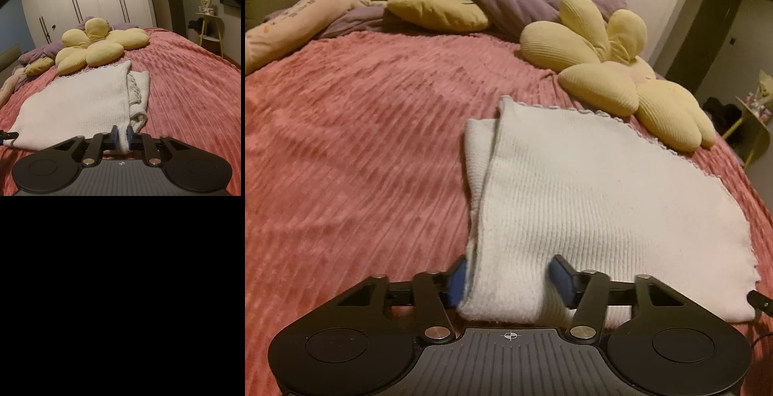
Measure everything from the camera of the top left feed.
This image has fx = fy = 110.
The camera depth at the point at (170, 75) is 23.9 cm.
Looking through the camera, the flower pillow seen at (98, 45) is about 41.8 cm away.
Between the point at (157, 93) and the point at (187, 169), the one closer to the camera is the point at (187, 169).
Along the camera's viewing axis, the point at (34, 129) is 17.3 cm out.
Between the point at (121, 9) and the point at (126, 84), the one that comes first in depth is the point at (126, 84).
Going straight from the flower pillow seen at (98, 45) to the point at (187, 169) covers 48.1 cm.
The camera is separated from the point at (184, 34) by 231.2 cm.
